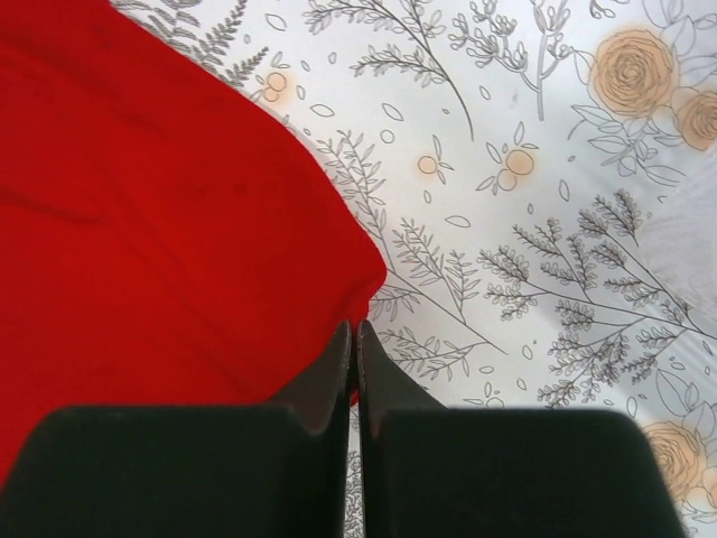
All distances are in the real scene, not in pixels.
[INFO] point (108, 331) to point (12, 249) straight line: 5.7 cm.
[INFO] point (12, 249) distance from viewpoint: 19.9 cm.
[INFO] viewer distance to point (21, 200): 19.7 cm.
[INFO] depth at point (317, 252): 19.8 cm.
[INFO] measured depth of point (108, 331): 20.3 cm.
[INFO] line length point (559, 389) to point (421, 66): 16.2 cm.
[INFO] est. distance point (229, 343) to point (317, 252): 6.0 cm.
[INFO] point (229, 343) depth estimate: 20.5 cm.
